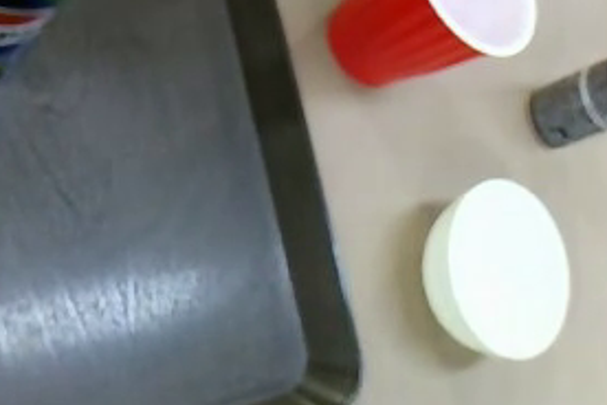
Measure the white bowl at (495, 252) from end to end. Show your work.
True size ~ 11.6 cm
Endpoints: (495, 179), (495, 355)
Size in pixels = 355 - 179 = 176 px
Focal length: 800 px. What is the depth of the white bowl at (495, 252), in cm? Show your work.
Distance = focal length * true size / size in pixels = 800 * 11.6 / 176 = 52.7 cm
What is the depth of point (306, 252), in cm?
45.2
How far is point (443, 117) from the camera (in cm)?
56.5
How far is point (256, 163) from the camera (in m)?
0.458
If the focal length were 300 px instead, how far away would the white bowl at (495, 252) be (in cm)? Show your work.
Distance = focal length * true size / size in pixels = 300 * 11.6 / 176 = 19.8 cm
